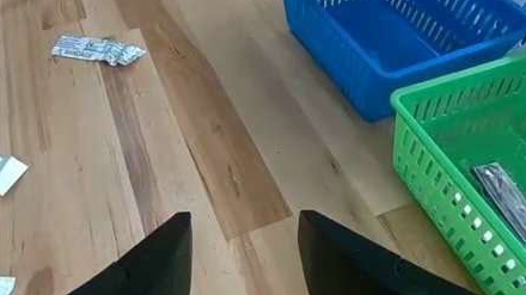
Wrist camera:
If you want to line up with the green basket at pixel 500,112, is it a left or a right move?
Easy: right.

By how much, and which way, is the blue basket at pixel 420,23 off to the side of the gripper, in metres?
Roughly 0.155 m right.

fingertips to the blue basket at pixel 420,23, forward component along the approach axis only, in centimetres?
Something like 23.6 cm.

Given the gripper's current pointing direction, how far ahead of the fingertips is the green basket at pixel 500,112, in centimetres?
Roughly 14.1 cm ahead of the tips.

